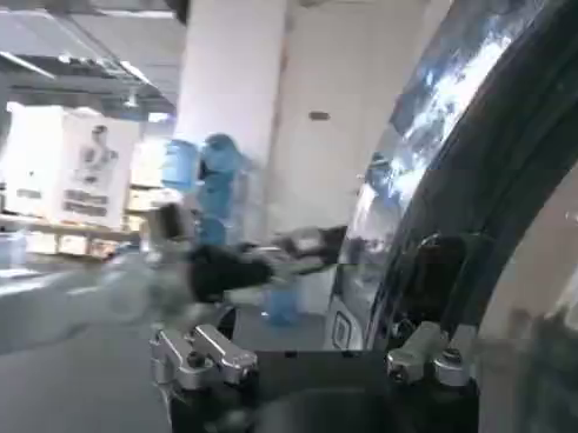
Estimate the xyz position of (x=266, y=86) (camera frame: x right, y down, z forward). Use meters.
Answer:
(-0.134, -0.778, 2.310)

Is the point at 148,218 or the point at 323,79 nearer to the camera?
the point at 148,218

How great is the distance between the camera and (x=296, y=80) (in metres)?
2.304

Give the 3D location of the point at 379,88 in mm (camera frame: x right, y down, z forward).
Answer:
(534, -750, 2261)

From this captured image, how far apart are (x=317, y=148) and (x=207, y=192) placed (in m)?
0.701

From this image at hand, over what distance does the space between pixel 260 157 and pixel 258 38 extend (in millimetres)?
707

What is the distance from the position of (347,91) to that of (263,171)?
2.270ft

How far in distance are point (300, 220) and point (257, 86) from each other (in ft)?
2.789

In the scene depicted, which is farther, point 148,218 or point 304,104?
point 304,104

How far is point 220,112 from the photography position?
2342 millimetres

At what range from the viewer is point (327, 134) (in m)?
2.316

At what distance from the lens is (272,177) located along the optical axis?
92.65 inches

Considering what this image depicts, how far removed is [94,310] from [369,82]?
7.087 feet

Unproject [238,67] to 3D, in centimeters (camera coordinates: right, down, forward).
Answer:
(-30.5, -89.5, 232.2)

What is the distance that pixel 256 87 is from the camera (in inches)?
91.21

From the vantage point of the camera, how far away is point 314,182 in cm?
235.2

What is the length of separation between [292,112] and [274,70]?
0.889 feet

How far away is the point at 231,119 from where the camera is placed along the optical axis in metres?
2.339

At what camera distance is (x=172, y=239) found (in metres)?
0.418

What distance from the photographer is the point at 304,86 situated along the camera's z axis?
2.302 meters

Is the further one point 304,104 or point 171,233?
point 304,104
